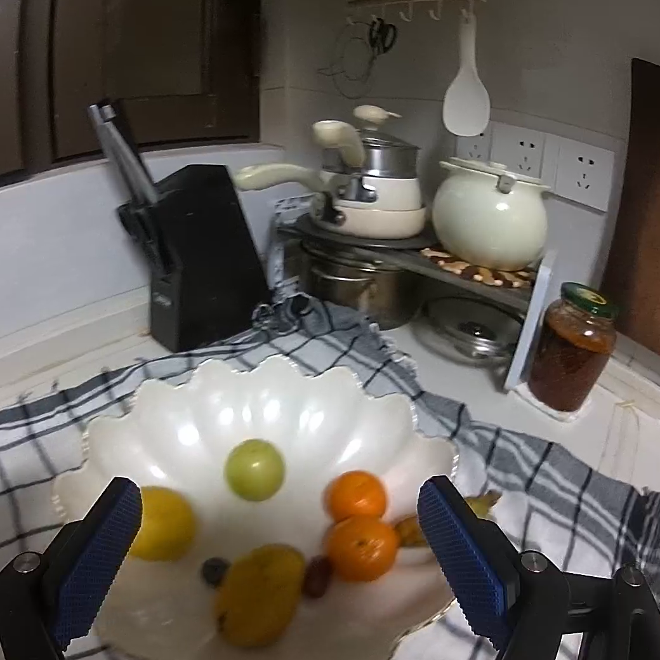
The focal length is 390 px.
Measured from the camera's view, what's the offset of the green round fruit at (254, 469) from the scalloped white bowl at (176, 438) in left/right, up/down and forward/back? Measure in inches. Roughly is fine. Right 3 inches / down 1 inch / back 2 inches
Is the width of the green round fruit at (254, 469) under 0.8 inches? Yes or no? No
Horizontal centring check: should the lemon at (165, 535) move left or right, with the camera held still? Right
